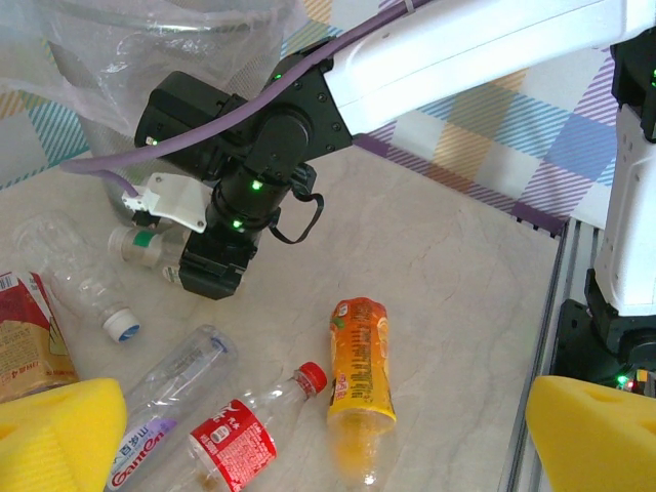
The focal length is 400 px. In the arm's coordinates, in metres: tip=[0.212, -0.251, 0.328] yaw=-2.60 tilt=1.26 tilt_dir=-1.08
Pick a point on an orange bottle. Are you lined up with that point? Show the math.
Orange bottle: pixel (359, 374)
Going straight down, the gripper lands: below the picture
Offset right in the picture ~ 0.069 m
Offset up in the picture ~ 0.144 m
Picture right, in the arm's axes = (cos(yaw), sin(yaw)) = (cos(-2.60), sin(-2.60)) = (-0.857, -0.516)
Picture up, in the arm's axes = (-sin(yaw), cos(yaw)) = (0.516, -0.857)
Move = offset right * picture right + offset up * picture up = 0.069 * (-0.857, -0.516) + 0.144 * (0.516, -0.857) = (0.015, -0.159) m
New position = tip + move = (0.212, -0.251) + (0.015, -0.159) = (0.227, -0.410) m
Length of the move = sqrt(0.015**2 + (-0.159)**2) = 0.160 m
Lined up (within 0.02 m)? 0.160 >= 0.02, so no
